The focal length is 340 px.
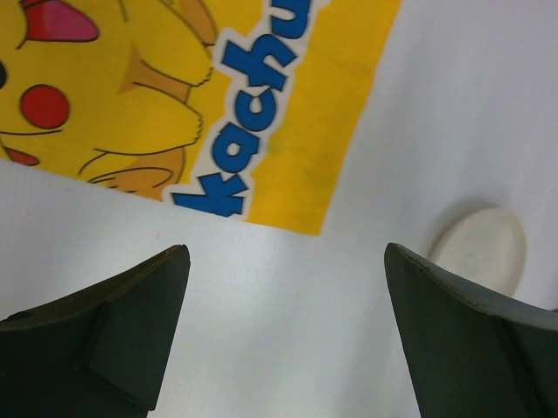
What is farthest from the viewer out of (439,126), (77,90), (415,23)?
(439,126)

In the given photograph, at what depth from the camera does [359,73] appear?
365 millimetres

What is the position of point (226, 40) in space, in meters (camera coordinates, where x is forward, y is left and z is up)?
(0.309, 0.048, 0.153)

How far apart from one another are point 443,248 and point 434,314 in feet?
1.371

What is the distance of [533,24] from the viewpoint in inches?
17.21

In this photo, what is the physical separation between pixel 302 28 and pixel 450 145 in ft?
0.804

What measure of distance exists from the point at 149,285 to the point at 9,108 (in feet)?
0.822

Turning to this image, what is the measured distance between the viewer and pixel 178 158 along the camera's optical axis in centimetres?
32.0

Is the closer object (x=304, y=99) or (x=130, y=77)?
(x=130, y=77)

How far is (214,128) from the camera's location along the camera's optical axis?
324 mm

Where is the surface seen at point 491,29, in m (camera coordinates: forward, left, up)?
(0.415, -0.262, 0.222)

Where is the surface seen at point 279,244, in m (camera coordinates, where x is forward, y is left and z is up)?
(0.381, -0.001, -0.039)

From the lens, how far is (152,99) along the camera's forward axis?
29.9 cm

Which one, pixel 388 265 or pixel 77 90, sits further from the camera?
pixel 77 90

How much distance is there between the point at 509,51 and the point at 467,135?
0.390ft

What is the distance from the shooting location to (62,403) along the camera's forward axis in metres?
0.072

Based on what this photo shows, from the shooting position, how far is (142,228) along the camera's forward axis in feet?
1.064

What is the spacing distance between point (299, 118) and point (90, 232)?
0.746ft

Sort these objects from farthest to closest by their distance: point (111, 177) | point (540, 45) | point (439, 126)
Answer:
point (540, 45) → point (439, 126) → point (111, 177)

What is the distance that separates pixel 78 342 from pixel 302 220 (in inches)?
12.58

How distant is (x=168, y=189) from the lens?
0.324 meters

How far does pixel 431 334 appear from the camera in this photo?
0.101m

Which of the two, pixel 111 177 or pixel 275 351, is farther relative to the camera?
pixel 275 351
